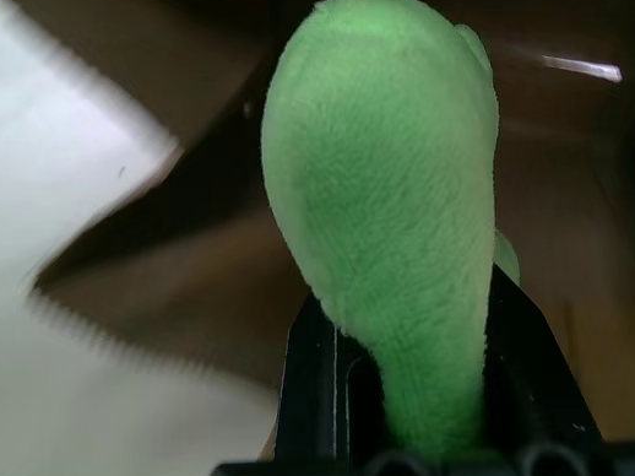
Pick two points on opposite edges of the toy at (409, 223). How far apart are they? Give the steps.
Real size ≈ 2.6 cm
Edges: (284, 239), (495, 213)
Apparent size = √((495 - 284)² + (239 - 213)²) = 213 px
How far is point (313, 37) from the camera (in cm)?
6.3
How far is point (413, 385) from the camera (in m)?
0.058
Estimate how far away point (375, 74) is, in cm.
5.6
